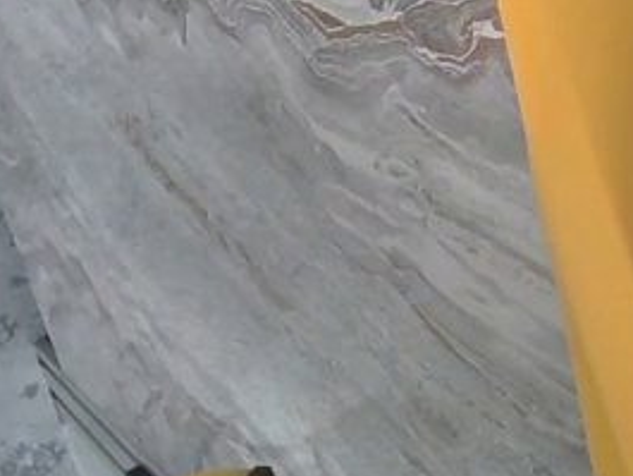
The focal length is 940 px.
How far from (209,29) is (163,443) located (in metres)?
0.315

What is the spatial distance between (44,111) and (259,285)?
0.205 meters

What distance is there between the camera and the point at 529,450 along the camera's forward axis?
21.6 centimetres

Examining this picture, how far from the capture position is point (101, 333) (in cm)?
55.8

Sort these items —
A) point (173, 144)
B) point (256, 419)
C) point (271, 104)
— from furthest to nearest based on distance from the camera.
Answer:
point (256, 419) → point (173, 144) → point (271, 104)

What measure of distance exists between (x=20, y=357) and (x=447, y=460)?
58.9cm

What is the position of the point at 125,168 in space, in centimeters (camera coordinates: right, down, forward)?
(-7.7, -2.9, 39.9)

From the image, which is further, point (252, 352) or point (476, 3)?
point (252, 352)

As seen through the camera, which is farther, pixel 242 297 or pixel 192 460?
pixel 192 460

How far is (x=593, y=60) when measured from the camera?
14.6 centimetres

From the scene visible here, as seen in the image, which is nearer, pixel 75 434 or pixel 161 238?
pixel 161 238

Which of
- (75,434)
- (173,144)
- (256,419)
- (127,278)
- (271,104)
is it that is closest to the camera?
(271,104)

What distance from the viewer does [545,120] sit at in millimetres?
164

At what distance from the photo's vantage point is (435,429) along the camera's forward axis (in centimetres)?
25.3

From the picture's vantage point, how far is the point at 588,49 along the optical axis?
14.6cm

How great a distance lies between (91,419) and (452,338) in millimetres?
516

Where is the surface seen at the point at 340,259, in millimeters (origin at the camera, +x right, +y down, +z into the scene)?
(7, 6, 261)

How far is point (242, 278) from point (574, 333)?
16.8 centimetres

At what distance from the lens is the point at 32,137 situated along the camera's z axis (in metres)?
0.520

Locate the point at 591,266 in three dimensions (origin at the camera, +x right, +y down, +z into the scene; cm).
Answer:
(5.1, 0.6, 17.0)

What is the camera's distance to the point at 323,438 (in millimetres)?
327

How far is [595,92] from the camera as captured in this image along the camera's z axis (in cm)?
14.9

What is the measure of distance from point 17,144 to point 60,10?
180mm
